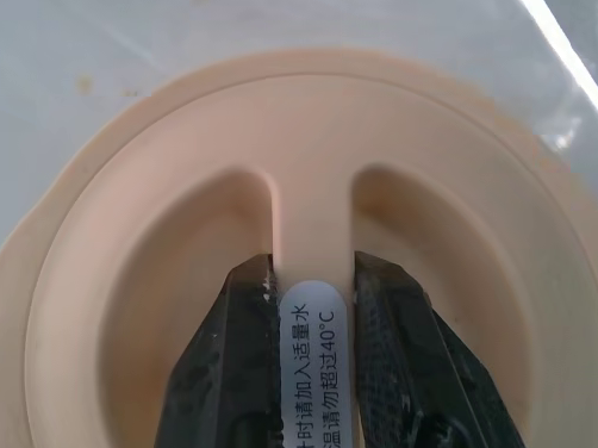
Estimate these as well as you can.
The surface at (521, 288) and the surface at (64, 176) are 10 cm apart.
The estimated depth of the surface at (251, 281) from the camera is 8 cm.
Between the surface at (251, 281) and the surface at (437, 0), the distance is 10 cm.
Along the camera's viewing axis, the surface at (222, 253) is 11 cm out.
